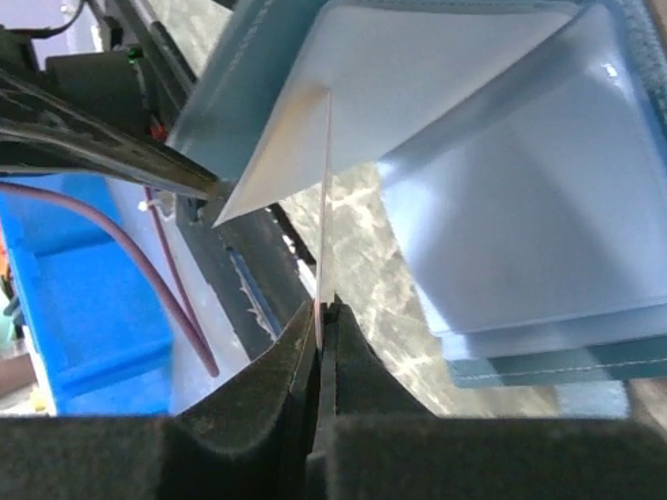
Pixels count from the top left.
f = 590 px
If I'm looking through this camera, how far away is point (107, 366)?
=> Approx. 0.538 metres.
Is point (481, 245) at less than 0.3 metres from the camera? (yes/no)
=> Yes.
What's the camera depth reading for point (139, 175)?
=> Approx. 0.130 metres.
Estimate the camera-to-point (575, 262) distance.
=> Approx. 0.139 metres.
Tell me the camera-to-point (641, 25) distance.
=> Approx. 0.115 metres.
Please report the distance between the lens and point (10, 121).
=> Approx. 0.103 metres.
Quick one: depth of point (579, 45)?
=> Approx. 0.123 metres.
